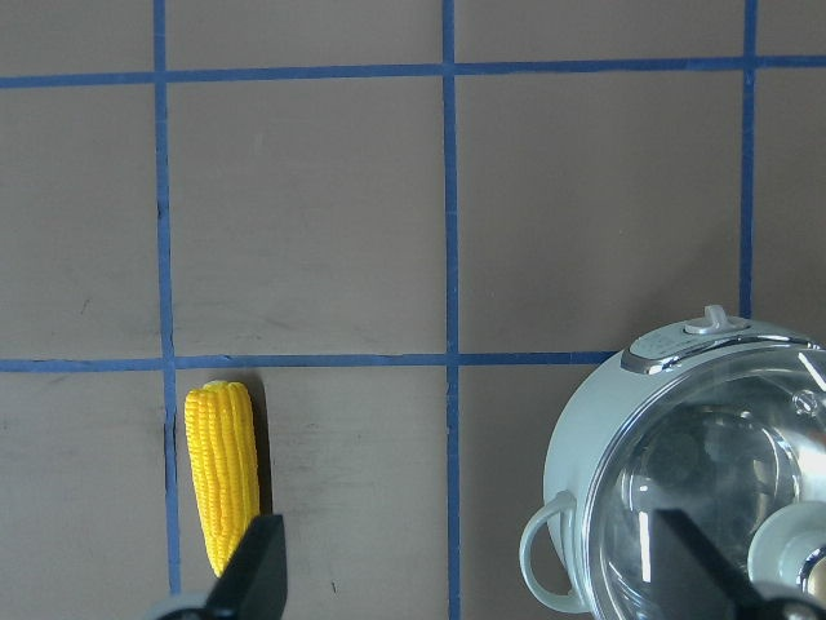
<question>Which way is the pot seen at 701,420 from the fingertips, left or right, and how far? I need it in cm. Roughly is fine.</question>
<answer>20 centimetres to the right.</answer>
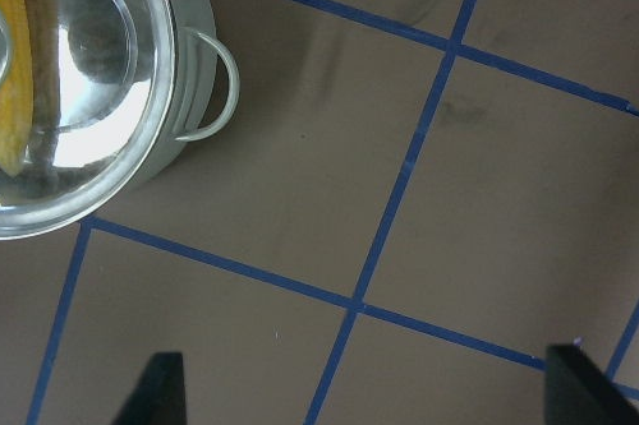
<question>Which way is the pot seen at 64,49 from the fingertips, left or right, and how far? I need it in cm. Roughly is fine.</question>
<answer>19 centimetres to the left.</answer>
